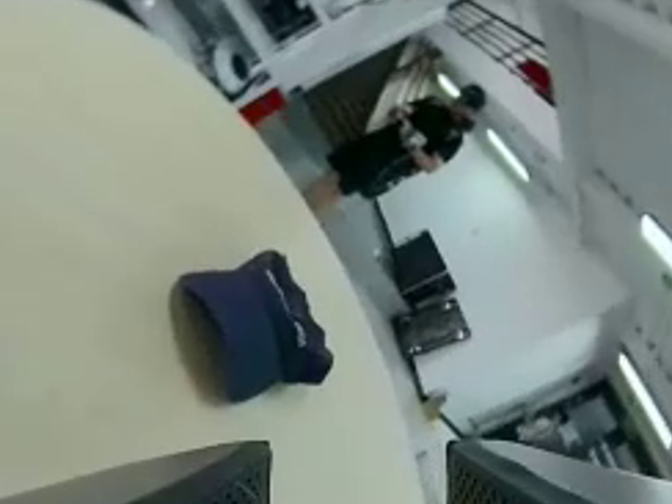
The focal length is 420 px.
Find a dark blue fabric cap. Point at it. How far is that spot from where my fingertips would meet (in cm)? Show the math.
Where the fingertips would meet: pixel (382, 432), depth ≈ 11.0 cm
Dark blue fabric cap: pixel (268, 334), depth ≈ 38.7 cm
Forward = object depth − fingertip depth = 38.7 − 11.0 = 27.7 cm
Right of the fingertips ≈ -9.0 cm
Down from the fingertips ≈ 3.6 cm
Distance = √(forward² + right² + down²) = √(27.7² + (-9.0)² + 3.6²) = 29.3 cm
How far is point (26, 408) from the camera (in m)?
0.180
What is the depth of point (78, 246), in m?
0.271
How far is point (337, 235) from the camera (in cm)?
435.4
